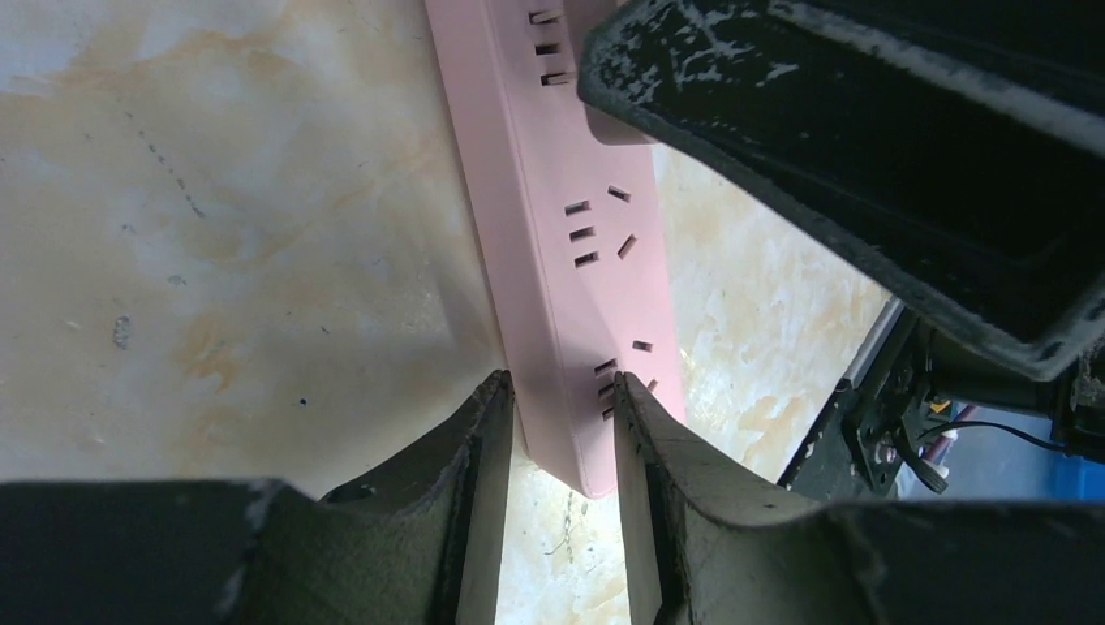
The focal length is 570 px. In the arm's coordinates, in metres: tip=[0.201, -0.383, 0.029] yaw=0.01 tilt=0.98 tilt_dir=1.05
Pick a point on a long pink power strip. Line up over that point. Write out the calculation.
Long pink power strip: at (562, 189)
Going straight down, the gripper lands at: (561, 385)
Error right in the image ≈ -0.009 m
Error up in the image ≈ 0.049 m
Image right, in the arm's axes = (cos(yaw), sin(yaw)) = (cos(0.01), sin(0.01)) = (1.000, 0.010)
Image up, in the arm's axes = (-sin(yaw), cos(yaw)) = (-0.010, 1.000)
Move = error right · image right + error up · image up = -0.009 · (1.000, 0.010) + 0.049 · (-0.010, 1.000) = (-0.009, 0.049) m
Goal = tip + move = (0.201, -0.383) + (-0.009, 0.049) = (0.192, -0.334) m
Distance to move = √((-0.009)² + 0.049²) = 0.050 m
Lined up before moving (within 0.02 m)? 0.050 ≥ 0.02, so no
